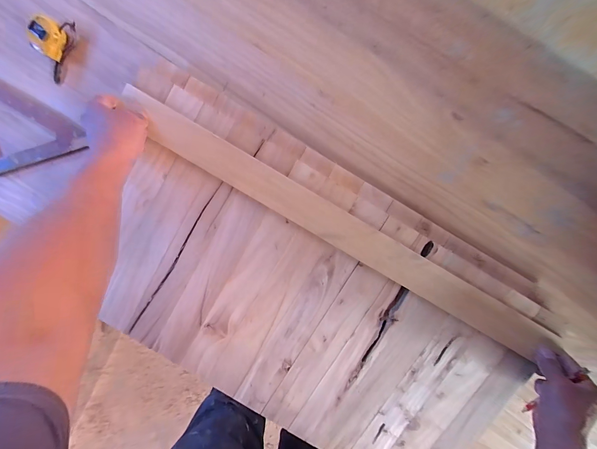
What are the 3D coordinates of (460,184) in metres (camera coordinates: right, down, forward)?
(0.289, -0.071, 0.481)

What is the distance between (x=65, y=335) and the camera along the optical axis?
0.670 feet

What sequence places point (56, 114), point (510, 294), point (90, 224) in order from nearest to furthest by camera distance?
point (90, 224), point (510, 294), point (56, 114)

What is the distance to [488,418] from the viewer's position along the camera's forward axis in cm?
50.2

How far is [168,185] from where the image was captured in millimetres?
455

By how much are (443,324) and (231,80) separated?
1.834ft

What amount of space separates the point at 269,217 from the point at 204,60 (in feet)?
1.010

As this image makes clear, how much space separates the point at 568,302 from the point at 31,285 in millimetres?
743

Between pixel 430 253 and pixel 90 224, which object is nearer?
pixel 90 224

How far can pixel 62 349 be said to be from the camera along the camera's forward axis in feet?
0.640

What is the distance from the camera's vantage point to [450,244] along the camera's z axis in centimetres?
45.9

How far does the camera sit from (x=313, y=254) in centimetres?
45.5

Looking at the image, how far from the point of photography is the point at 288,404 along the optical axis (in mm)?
491

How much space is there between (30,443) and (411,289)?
44.4cm

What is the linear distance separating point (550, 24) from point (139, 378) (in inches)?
83.77

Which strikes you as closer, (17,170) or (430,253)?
(430,253)

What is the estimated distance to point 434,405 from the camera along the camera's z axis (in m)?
0.467

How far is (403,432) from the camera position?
0.480 metres

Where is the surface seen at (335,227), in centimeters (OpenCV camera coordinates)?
(6.0, 0.4, 43.8)

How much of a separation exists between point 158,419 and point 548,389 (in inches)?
64.92

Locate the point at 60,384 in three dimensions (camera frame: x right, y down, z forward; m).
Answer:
(-0.158, 0.106, 0.179)

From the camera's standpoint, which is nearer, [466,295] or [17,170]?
[466,295]

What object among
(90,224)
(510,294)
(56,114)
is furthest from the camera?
(56,114)
